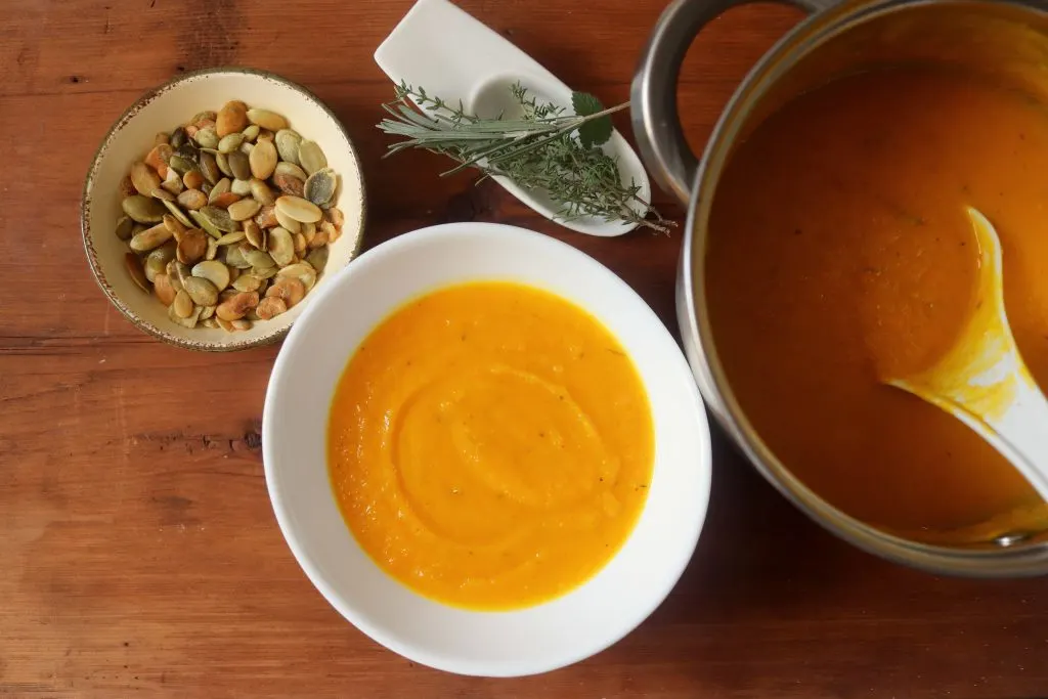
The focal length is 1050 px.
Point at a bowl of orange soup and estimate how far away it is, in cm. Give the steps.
Pixel: (485, 449)
Opposite edges: (341, 273), (634, 625)
Span in pixels = sqrt((634 - 341)^2 + (625 - 273)^2) = 458 px
True span ≈ 18.0 cm
Depth = focal length * true span / span in pixels = 1050 * 18.0 / 458 = 41.3 cm
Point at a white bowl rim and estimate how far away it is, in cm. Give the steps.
Pixel: (347, 603)
Opposite edges: (365, 254), (582, 659)
Span in pixels = sqrt((582 - 365)^2 + (659 - 254)^2) = 459 px
True span ≈ 17.4 cm
Depth = focal length * true span / span in pixels = 1050 * 17.4 / 459 = 39.8 cm
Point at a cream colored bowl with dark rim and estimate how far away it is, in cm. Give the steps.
Pixel: (169, 119)
Opposite edges: (101, 289), (315, 97)
Span in pixels = sqrt((315 - 101)^2 + (289 - 97)^2) = 288 px
True span ≈ 11.7 cm
Depth = focal length * true span / span in pixels = 1050 * 11.7 / 288 = 42.7 cm
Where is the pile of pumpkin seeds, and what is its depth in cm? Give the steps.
Pixel: (229, 218)
Opposite edges: (161, 302), (299, 134)
Span in pixels = sqrt((299 - 161)^2 + (302 - 134)^2) = 217 px
True span ≈ 9.0 cm
Depth = focal length * true span / span in pixels = 1050 * 9.0 / 217 = 43.5 cm
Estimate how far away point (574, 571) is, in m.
0.412
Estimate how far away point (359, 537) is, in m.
0.420
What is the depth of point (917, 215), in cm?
37.2
